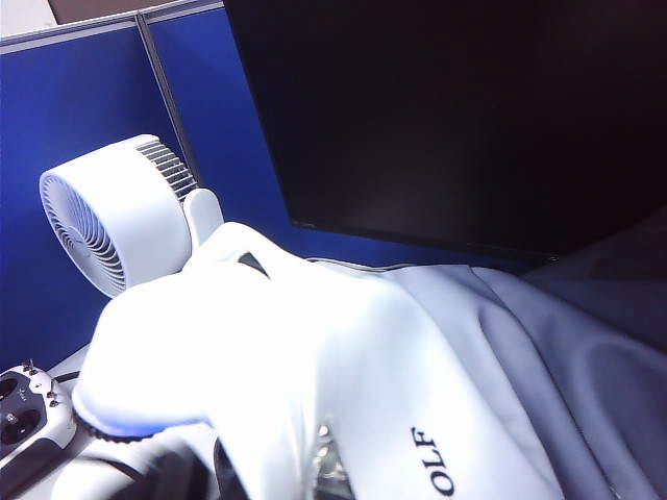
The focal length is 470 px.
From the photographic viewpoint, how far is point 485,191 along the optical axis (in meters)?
0.413

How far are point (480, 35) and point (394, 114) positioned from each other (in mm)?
99

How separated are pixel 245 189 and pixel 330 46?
1.879 feet

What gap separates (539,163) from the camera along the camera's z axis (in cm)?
37.4

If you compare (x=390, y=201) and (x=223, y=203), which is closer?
(x=390, y=201)

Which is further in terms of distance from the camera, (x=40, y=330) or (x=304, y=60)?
(x=40, y=330)

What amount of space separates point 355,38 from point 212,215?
0.403 metres

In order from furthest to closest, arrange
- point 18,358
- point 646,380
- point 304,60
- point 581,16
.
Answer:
point 18,358 → point 304,60 → point 581,16 → point 646,380

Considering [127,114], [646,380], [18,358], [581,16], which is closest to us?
[646,380]

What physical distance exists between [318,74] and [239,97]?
45.3cm

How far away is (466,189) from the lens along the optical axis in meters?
0.422

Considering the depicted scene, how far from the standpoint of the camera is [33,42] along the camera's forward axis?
0.748 metres

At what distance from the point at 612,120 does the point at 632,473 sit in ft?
0.768

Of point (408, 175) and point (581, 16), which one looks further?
point (408, 175)

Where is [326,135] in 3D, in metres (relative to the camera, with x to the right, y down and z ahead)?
(-0.013, -0.114, 0.480)

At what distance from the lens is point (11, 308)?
728mm

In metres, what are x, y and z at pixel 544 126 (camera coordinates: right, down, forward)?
(0.153, -0.091, 0.356)

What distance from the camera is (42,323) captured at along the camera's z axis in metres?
0.767

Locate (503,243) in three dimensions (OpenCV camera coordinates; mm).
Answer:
(149, -5, 431)

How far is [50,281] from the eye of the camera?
77.7cm

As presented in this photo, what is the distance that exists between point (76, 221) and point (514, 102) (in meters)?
0.622

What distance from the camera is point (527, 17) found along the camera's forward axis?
32.5cm

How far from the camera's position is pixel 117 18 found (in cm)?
87.9
